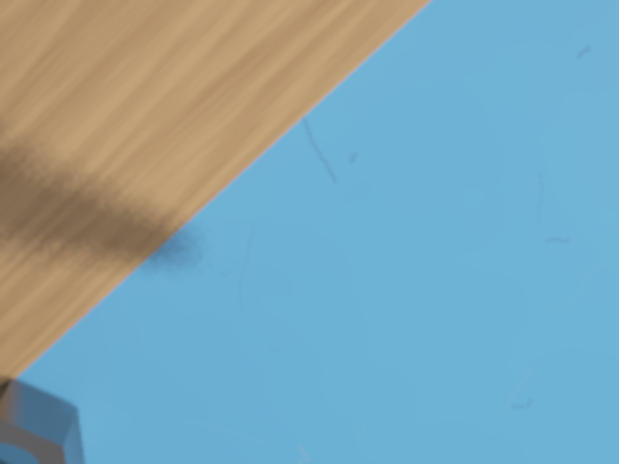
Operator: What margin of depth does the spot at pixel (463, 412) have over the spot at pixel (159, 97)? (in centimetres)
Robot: 2.3 centimeters
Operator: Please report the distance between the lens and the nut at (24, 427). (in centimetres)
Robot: 13.5 centimeters
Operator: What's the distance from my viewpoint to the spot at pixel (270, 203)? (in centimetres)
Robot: 13.2 centimeters
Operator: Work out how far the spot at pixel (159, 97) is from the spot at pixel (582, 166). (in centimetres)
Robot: 5.9 centimeters
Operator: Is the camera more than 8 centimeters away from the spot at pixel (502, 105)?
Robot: Yes
